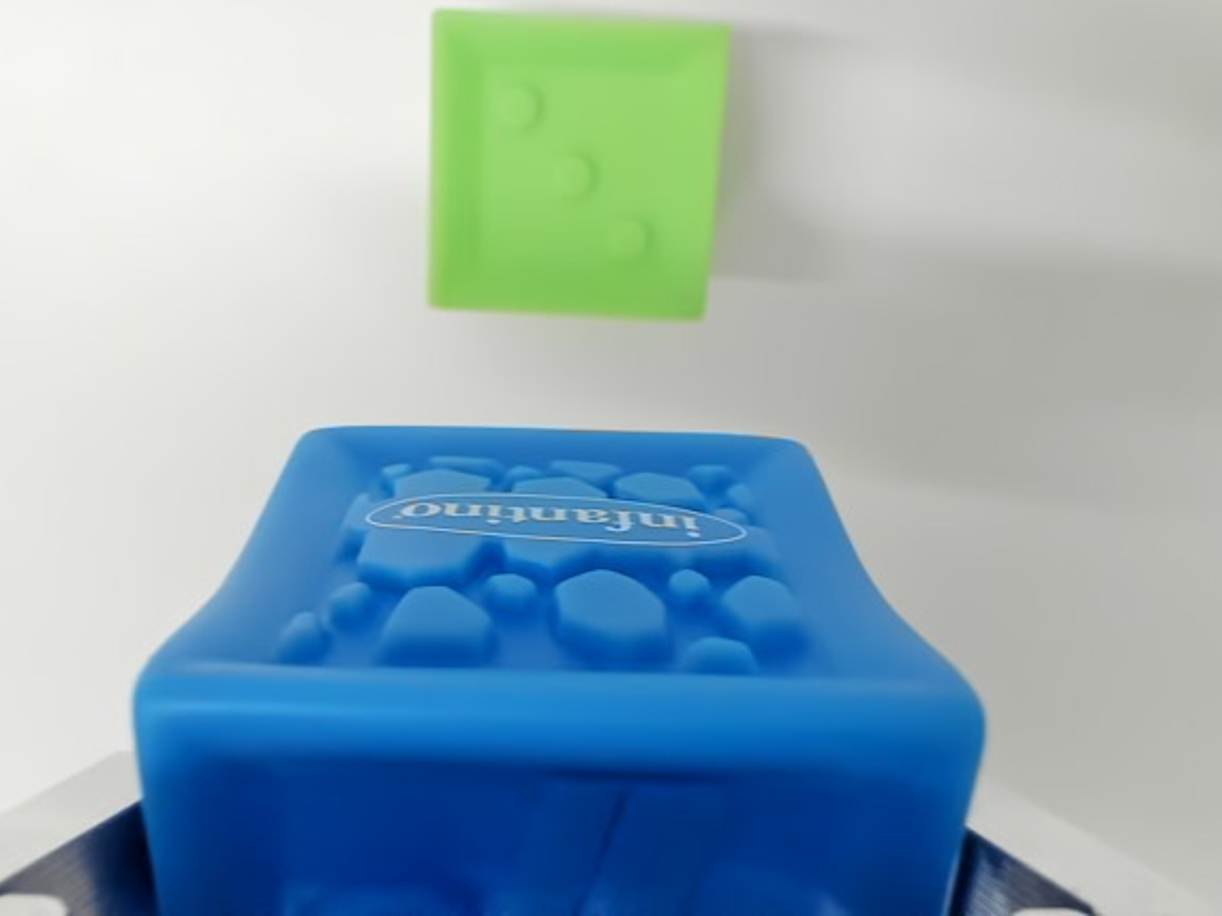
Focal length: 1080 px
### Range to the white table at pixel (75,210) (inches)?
The depth is 10.0 inches.

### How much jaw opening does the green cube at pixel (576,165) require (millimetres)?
My estimate is 54 millimetres.

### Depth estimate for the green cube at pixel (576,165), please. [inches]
The depth is 8.0 inches.

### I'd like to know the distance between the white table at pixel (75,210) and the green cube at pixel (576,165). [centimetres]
About 12.6 centimetres.

